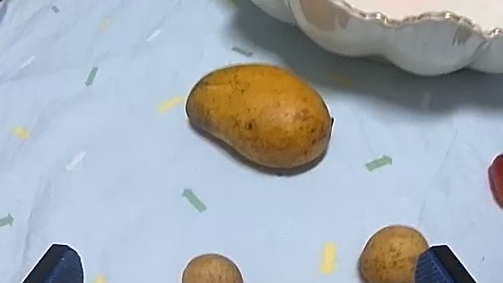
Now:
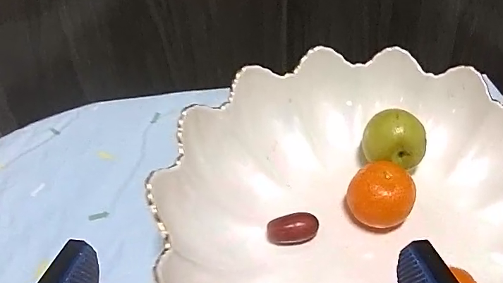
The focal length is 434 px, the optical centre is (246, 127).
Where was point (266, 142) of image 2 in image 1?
out of view
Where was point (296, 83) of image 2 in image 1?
out of view
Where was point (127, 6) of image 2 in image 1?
out of view
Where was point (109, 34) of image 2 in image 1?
out of view
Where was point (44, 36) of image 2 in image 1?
out of view
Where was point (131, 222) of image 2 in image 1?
out of view
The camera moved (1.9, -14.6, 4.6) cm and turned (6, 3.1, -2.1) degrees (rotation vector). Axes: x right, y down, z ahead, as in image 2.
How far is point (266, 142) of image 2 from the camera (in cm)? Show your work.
Match in image 1: out of view, so can't triangulate
Depth by eye ≈ 31.5 cm
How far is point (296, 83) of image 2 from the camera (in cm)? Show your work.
Match in image 1: out of view, so can't triangulate
Depth by eye ≈ 32.6 cm
